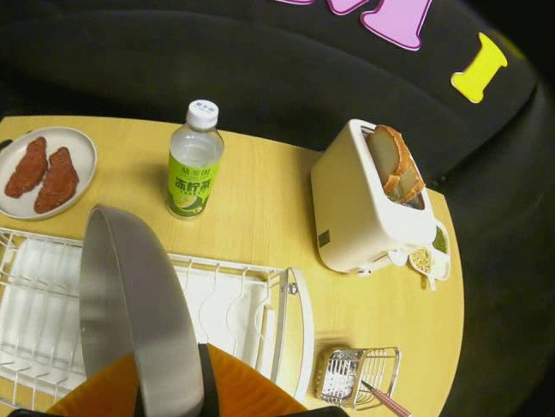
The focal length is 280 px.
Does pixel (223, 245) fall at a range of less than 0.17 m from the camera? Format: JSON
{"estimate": false}
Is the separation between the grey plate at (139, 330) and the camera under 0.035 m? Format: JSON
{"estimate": false}
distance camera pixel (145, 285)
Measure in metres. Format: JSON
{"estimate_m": 0.092}
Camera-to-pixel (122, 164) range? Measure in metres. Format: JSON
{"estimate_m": 0.408}
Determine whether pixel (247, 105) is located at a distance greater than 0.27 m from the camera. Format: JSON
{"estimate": true}
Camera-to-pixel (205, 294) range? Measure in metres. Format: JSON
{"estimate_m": 0.343}
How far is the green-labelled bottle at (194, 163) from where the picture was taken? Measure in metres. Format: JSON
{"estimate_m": 0.287}
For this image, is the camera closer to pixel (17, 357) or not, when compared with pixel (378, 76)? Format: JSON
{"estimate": true}
